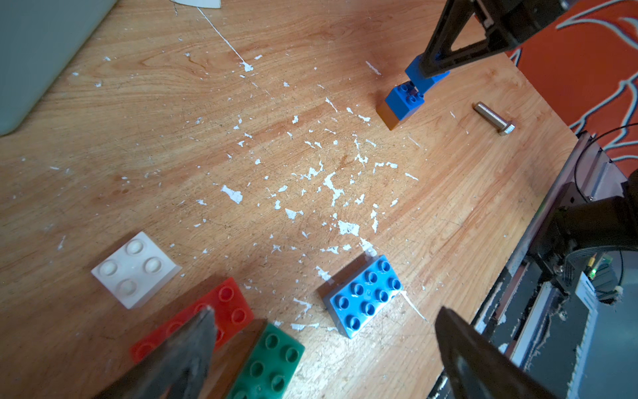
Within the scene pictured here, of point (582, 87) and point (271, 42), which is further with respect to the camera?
point (582, 87)

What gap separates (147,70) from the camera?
209mm

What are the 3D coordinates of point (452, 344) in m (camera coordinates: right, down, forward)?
(0.048, 0.053, 0.083)

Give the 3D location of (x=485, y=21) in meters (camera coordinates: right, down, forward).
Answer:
(0.130, -0.128, 0.178)

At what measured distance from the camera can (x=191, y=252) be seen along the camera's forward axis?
0.561ft

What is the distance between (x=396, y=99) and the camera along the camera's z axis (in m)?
0.262

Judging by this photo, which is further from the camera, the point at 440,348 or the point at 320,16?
the point at 320,16

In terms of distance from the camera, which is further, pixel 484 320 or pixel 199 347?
pixel 484 320

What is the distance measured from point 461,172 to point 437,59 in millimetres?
149

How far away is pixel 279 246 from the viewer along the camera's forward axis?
0.635 feet

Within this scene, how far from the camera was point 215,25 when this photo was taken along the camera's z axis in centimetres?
25.3

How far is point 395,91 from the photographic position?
0.260 metres

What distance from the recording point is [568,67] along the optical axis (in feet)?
1.567

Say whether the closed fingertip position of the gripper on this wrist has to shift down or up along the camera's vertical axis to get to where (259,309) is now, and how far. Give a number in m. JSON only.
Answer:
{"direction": "down", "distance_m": 0.034}

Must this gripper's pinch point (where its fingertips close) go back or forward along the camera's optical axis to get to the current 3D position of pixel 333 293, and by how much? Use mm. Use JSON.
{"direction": "forward", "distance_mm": 89}

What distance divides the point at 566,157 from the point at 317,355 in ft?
1.798

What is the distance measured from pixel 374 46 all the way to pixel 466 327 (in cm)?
36.4

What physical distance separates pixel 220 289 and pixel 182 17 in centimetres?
27.0

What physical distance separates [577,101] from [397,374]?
26.32 inches

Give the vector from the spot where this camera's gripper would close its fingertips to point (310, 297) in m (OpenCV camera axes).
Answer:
(-0.010, 0.032, 0.093)

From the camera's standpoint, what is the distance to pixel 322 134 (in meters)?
0.250

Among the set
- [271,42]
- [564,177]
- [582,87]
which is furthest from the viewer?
[582,87]

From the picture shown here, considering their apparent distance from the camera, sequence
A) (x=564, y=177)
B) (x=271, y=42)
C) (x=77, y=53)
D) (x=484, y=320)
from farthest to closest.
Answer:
(x=564, y=177), (x=271, y=42), (x=484, y=320), (x=77, y=53)

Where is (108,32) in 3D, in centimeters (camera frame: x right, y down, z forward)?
(-20.1, -14.1, 20.9)

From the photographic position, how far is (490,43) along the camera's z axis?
0.179m

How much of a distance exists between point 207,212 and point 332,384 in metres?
0.160

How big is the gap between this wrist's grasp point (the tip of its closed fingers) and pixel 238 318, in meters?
0.085
